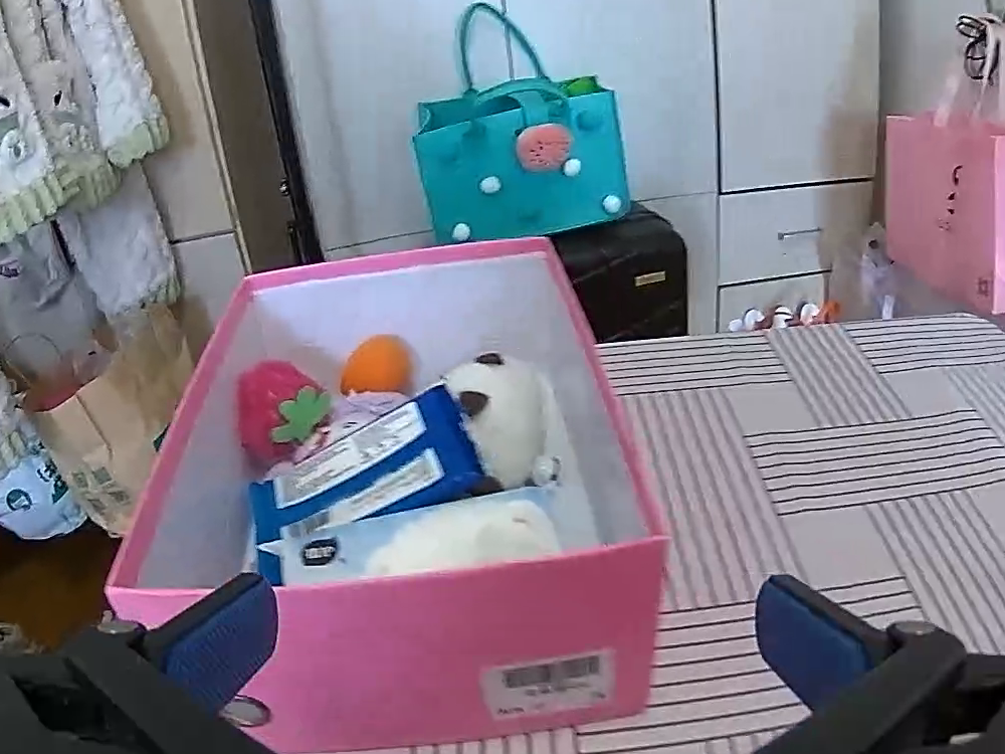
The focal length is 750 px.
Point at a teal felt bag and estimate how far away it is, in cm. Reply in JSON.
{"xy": [524, 156], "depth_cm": 101.2}
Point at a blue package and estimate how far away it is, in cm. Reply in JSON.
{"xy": [412, 455], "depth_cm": 38.5}
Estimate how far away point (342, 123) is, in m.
1.132
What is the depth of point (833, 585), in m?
0.359
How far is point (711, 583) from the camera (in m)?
0.372
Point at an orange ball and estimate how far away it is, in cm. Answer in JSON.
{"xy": [384, 365], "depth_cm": 49.3}
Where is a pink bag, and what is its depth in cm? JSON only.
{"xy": [954, 170], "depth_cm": 95.9}
